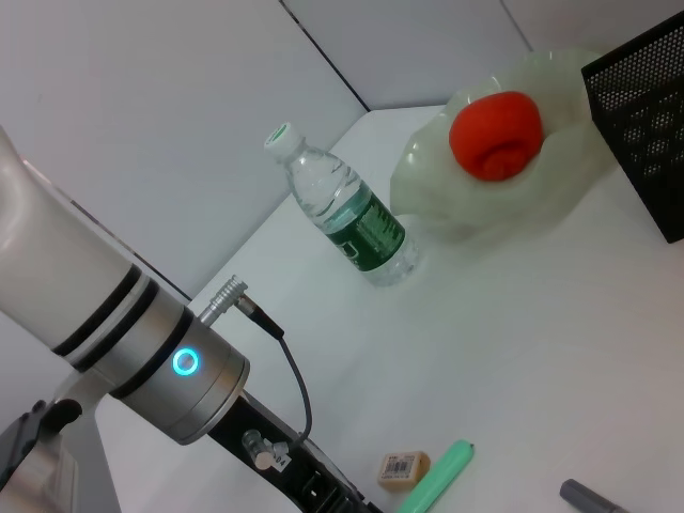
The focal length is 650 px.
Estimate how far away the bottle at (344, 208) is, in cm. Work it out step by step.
Actual span ≈ 18.2 cm
Edges: (272, 133), (407, 274)
Span in pixels = √((407 - 272)² + (274 - 133)²) = 195 px
Depth = focal length · actual span / span in pixels = 650 · 18.2 / 195 = 60.7 cm
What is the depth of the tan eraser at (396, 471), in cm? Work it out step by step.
Actual span ≈ 3.3 cm
Edges: (379, 471), (426, 471)
Span in pixels = 426 - 379 = 47 px
Depth = focal length · actual span / span in pixels = 650 · 3.3 / 47 = 45.6 cm
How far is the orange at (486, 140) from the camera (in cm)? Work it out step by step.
Actual span ≈ 8.3 cm
Edges: (452, 152), (540, 123)
Span in pixels = √((540 - 452)² + (152 - 123)²) = 93 px
Depth = focal length · actual span / span in pixels = 650 · 8.3 / 93 = 58.0 cm
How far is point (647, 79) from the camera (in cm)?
42.6
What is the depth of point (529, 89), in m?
0.636
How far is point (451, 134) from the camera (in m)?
0.626
